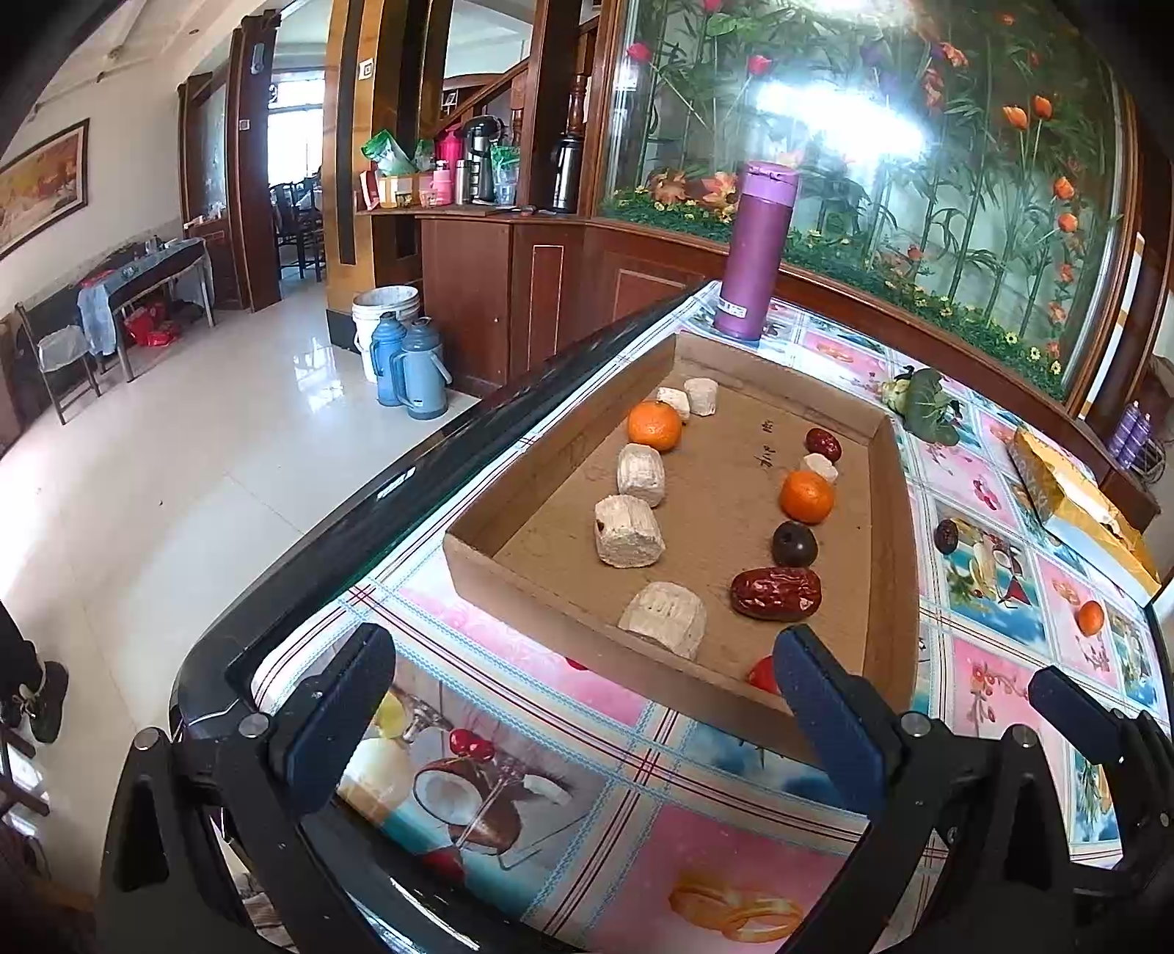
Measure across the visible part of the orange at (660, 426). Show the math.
Physical size ~ 3.6 cm
Edge pixels: (628, 415), (681, 433)
Apparent size = sqrt((681 - 628)**2 + (433 - 415)**2) = 56 px
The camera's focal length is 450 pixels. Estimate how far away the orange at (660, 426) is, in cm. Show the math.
Depth = focal length * physical size / apparent size = 450 * 3.6 / 56 = 28.9 cm
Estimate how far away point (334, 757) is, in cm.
6.5
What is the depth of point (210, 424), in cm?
152.4
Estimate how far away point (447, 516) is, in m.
0.237
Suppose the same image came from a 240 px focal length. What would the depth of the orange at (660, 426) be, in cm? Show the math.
Depth = focal length * physical size / apparent size = 240 * 3.6 / 56 = 15.4 cm
